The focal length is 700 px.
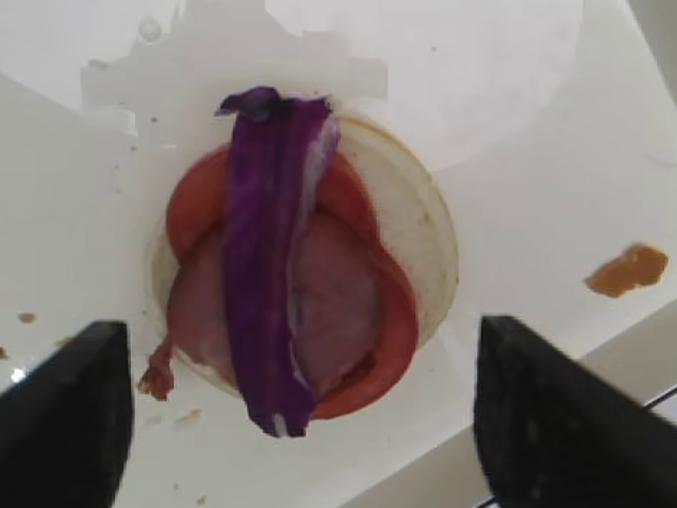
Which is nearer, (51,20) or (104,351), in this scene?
(104,351)

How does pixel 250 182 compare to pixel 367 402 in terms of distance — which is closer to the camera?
pixel 250 182

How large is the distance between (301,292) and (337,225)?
0.021m

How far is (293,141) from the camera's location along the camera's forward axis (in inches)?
6.78

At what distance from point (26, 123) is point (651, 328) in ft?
0.691

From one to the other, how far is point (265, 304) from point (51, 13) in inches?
3.80

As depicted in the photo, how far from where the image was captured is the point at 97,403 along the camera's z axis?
0.328ft

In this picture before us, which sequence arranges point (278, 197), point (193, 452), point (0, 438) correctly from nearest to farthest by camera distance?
point (0, 438), point (278, 197), point (193, 452)

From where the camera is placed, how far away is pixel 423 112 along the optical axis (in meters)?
0.209

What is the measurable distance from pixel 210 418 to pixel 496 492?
14.8 cm

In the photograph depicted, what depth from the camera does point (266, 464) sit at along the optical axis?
0.255 m

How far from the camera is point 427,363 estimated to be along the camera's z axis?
9.70 inches

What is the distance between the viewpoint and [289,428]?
8.05 inches

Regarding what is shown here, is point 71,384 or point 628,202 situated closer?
point 71,384

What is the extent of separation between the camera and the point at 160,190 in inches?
8.15

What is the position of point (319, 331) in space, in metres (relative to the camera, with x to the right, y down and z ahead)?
(-0.005, 0.021, 0.196)

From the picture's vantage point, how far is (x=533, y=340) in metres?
0.111

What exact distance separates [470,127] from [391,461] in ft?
0.410

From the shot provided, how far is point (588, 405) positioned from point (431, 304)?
0.423ft

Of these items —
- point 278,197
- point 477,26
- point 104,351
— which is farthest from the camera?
point 477,26

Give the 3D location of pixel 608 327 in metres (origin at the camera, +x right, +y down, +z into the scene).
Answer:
(0.092, 0.025, 0.250)

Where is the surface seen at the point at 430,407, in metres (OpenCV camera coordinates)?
(0.032, 0.054, 0.255)

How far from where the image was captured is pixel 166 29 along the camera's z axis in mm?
188
